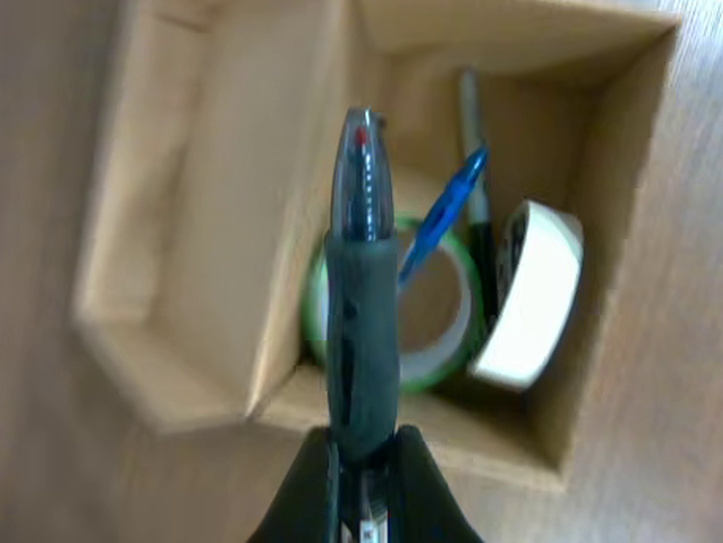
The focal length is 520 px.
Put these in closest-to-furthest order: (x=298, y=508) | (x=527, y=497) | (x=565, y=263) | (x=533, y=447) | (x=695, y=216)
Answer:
(x=298, y=508), (x=565, y=263), (x=533, y=447), (x=695, y=216), (x=527, y=497)

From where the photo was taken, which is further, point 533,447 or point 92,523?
point 92,523

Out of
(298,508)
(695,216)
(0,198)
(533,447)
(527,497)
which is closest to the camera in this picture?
(298,508)

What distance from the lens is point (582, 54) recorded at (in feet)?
0.772

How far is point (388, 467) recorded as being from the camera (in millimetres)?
85

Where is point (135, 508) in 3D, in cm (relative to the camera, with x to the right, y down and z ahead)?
(-15.1, 15.9, 34.5)

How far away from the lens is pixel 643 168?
7.81 inches

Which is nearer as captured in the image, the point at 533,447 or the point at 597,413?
the point at 533,447

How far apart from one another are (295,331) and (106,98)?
19.7cm

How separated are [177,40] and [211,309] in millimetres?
163

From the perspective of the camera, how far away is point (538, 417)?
0.253 m

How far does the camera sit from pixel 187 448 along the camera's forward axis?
33.7cm

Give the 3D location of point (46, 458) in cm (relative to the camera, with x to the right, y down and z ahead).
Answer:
(-21.3, 12.6, 34.9)

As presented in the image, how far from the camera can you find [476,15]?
0.728ft

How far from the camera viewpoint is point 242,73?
0.864 ft

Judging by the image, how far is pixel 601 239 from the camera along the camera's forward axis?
221mm

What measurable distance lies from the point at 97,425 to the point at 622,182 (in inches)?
13.51

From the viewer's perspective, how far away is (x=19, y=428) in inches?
13.77

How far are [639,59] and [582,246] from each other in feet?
0.285

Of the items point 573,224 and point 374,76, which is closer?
point 573,224

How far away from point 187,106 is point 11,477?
0.278m

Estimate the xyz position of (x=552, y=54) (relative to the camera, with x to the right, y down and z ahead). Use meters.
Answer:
(0.092, -0.104, 0.243)

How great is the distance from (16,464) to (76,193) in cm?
19.0
